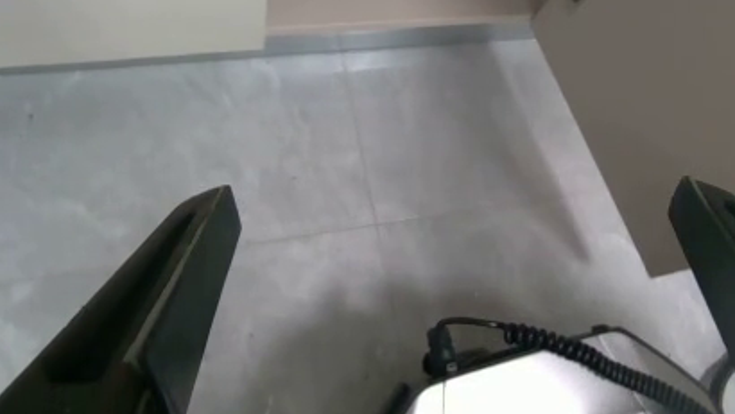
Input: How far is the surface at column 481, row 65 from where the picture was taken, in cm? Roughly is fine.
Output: Its depth is about 92 cm.
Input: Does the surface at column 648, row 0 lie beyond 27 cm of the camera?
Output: yes
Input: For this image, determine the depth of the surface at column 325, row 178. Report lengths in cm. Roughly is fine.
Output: It's roughly 82 cm from the lens.
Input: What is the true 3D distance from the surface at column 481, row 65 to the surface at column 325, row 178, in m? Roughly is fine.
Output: Best guess: 0.32 m.
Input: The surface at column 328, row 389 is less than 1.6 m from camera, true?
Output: yes
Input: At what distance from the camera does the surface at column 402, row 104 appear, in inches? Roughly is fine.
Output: Looks like 35 in.
